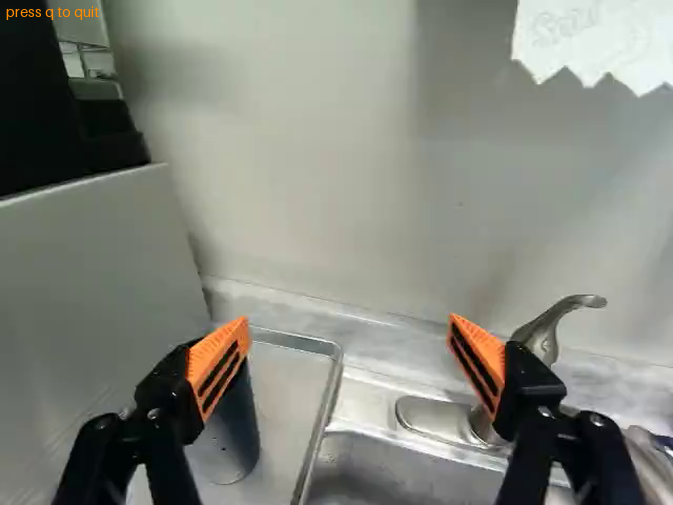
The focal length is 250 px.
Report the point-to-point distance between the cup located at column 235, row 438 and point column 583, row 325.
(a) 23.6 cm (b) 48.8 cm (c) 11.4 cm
b
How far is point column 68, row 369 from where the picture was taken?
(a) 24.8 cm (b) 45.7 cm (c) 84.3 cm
a
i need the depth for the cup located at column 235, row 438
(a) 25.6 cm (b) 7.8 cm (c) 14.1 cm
a
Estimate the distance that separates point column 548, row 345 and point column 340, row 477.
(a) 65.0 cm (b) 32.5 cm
b
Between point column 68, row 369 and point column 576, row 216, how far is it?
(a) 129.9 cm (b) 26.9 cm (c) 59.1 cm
c
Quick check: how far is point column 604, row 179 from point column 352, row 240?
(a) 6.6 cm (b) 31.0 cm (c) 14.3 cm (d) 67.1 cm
b
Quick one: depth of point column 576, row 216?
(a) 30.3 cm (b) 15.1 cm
a
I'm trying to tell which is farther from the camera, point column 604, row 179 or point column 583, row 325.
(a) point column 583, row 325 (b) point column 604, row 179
a
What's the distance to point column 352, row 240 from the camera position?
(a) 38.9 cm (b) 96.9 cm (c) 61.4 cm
a
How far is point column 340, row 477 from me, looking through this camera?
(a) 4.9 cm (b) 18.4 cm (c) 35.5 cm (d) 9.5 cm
c
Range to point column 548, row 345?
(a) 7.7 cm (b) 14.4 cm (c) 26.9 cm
c
